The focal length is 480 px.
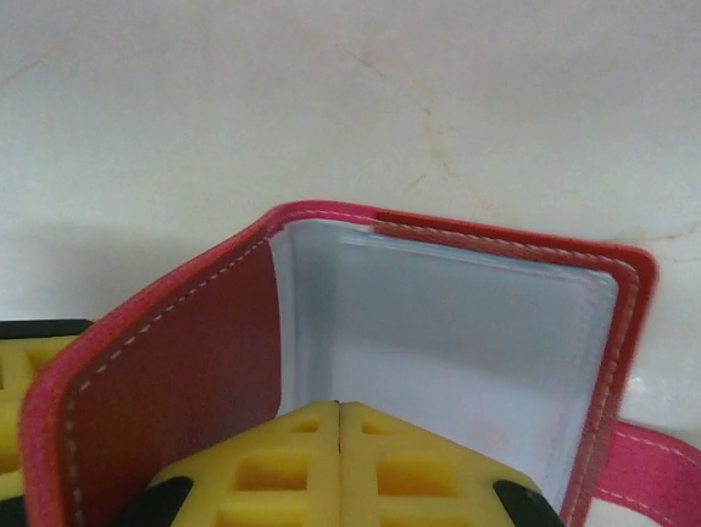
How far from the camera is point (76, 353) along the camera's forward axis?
0.059 meters

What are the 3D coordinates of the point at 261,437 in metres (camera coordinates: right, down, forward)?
(-0.014, 0.027, 0.075)

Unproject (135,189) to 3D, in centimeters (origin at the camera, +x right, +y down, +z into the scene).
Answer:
(-6.2, -2.1, 13.6)

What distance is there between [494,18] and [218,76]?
6.5cm

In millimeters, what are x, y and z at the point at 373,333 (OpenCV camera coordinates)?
(6, 18, 122)

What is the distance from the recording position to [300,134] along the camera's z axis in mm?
115

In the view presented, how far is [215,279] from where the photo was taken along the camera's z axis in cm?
8.7

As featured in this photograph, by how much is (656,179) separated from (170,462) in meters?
0.102

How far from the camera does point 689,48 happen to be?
0.086 m

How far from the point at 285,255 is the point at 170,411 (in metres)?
0.055

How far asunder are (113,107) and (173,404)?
0.307 feet

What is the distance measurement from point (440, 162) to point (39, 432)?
3.42 inches

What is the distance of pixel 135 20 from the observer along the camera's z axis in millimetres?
120

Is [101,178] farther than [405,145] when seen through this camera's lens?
Yes

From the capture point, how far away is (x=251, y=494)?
0.060 meters

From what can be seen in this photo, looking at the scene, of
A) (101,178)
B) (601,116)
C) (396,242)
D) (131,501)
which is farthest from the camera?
(101,178)

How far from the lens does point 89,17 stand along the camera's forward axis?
124 mm

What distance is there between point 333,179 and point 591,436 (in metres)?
0.085

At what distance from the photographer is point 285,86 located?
112 millimetres

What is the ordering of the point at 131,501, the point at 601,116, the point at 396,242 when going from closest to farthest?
the point at 131,501
the point at 601,116
the point at 396,242

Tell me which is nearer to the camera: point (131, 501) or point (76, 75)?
point (131, 501)

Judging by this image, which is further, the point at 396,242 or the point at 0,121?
the point at 0,121

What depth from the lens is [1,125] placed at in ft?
0.479
